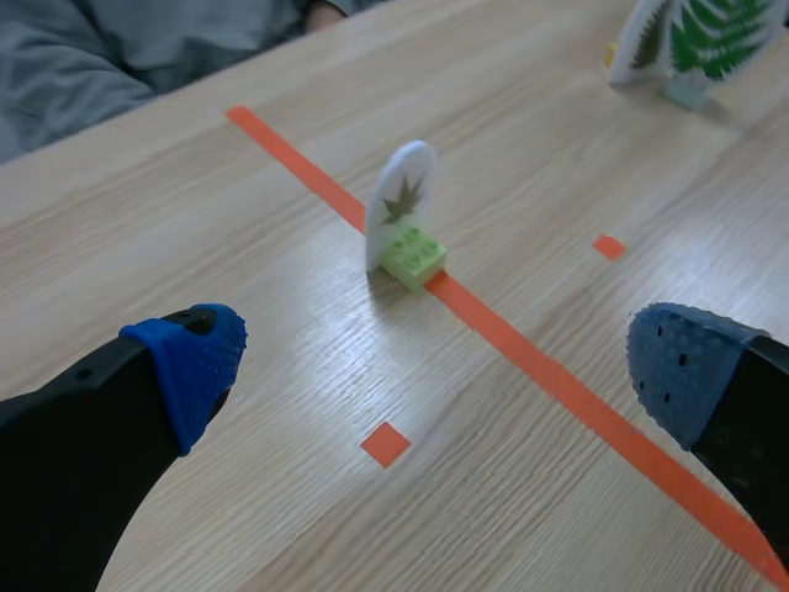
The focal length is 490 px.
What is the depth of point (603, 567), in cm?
22.5
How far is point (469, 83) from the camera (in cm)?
43.0
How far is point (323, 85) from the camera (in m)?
0.432
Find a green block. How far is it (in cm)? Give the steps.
Position in the image: (414, 258)
Opposite edges: (397, 279), (430, 238)
Size in the image = sqrt((430 - 397)^2 + (279 - 238)^2) = 53 px
True size: about 3.4 cm
Distance = focal length * true size / size in the image = 490 * 3.4 / 53 = 31.4 cm
